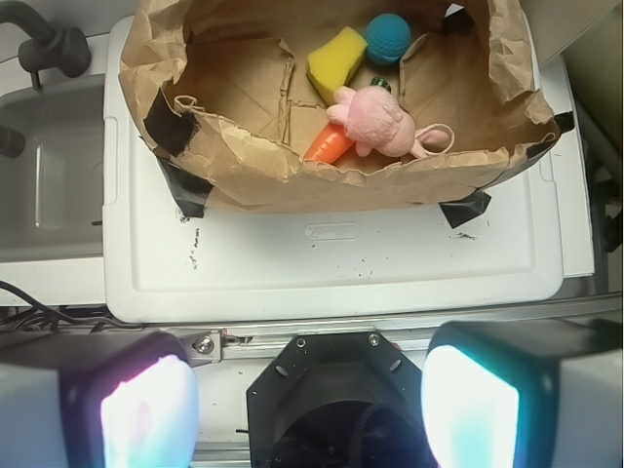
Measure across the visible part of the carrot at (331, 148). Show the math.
Physical size ≈ 2.5 cm
Edge pixels: (317, 138), (341, 156)
Size in pixels = √((341 - 317)² + (156 - 138)²) = 30 px
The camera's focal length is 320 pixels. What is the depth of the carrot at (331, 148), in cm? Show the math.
Distance from the camera = focal length × physical size / size in pixels = 320 × 2.5 / 30 = 26.7 cm
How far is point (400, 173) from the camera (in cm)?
14.7
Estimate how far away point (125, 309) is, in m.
0.276
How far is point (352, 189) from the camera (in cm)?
16.6
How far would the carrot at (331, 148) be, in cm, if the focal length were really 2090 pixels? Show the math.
Distance from the camera = focal length × physical size / size in pixels = 2090 × 2.5 / 30 = 174.2 cm
